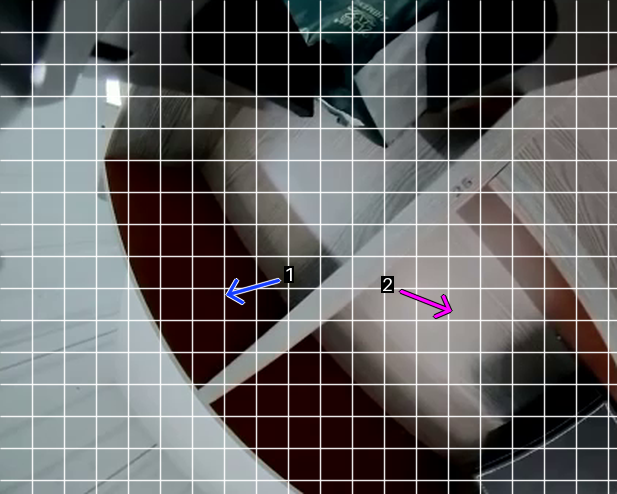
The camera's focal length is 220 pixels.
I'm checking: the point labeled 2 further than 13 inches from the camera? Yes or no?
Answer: No.
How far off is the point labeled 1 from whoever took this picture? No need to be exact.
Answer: Around 8 inches.
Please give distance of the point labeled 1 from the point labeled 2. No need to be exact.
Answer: Around 8 inches.
